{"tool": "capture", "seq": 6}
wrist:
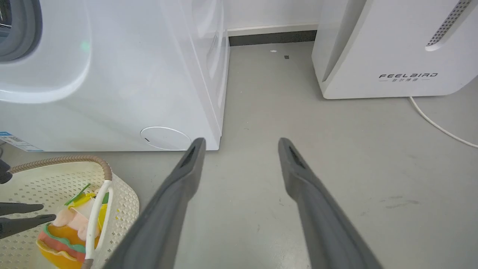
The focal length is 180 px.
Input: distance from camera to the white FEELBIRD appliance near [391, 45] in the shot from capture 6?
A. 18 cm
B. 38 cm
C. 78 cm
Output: B. 38 cm
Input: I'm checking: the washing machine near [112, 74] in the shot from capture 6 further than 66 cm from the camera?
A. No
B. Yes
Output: A. No
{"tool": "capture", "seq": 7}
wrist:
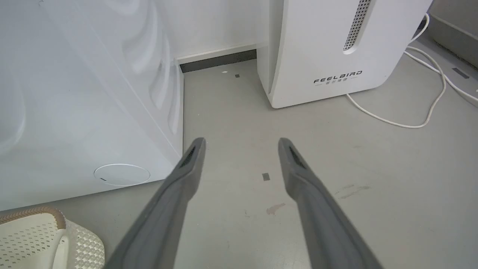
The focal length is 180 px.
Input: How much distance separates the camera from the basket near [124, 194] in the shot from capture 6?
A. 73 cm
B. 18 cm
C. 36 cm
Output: C. 36 cm
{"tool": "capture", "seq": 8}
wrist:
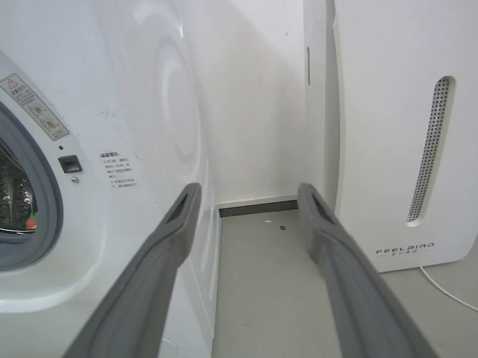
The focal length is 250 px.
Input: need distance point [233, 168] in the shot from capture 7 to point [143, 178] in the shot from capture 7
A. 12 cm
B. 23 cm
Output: B. 23 cm
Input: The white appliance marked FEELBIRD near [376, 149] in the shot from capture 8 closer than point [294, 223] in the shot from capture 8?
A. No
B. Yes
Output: B. Yes
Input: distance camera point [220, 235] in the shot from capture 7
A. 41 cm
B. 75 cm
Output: A. 41 cm
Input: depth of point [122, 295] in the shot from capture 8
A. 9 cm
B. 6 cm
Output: B. 6 cm
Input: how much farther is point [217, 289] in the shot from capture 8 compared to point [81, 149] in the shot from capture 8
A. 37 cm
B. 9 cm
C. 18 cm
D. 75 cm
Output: A. 37 cm
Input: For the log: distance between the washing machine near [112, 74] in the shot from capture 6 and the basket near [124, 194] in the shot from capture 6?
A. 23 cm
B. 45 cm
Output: A. 23 cm
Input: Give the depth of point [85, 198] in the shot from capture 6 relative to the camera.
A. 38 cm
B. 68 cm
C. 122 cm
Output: A. 38 cm
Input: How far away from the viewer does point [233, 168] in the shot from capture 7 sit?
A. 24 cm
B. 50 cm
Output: B. 50 cm
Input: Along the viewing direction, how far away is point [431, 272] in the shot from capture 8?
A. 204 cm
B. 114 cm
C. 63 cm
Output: C. 63 cm
